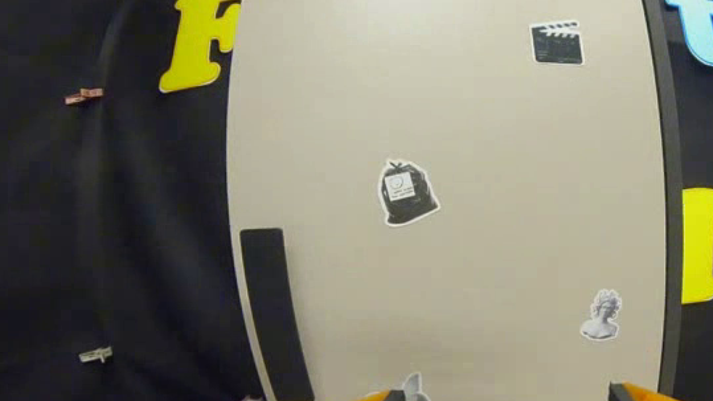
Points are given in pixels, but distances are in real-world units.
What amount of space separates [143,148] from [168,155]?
8.4 cm

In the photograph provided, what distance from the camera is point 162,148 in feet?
3.00

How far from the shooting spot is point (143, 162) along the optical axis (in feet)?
3.02

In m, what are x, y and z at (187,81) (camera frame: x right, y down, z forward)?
(-0.411, -0.301, 0.918)

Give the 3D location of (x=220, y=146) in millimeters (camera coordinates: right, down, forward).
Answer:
(-295, -127, 884)

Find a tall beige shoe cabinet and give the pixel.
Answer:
[455,155]

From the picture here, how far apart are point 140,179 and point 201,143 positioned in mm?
187

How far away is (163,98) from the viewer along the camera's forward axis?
0.93 m

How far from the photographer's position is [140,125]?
36.61 inches

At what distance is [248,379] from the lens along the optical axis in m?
0.83

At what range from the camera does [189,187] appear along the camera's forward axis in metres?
0.89

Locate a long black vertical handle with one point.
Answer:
(275,315)

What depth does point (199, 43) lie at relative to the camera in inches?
36.10

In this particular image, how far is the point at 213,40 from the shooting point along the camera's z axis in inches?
35.88

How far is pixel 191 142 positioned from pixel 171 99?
0.454 ft
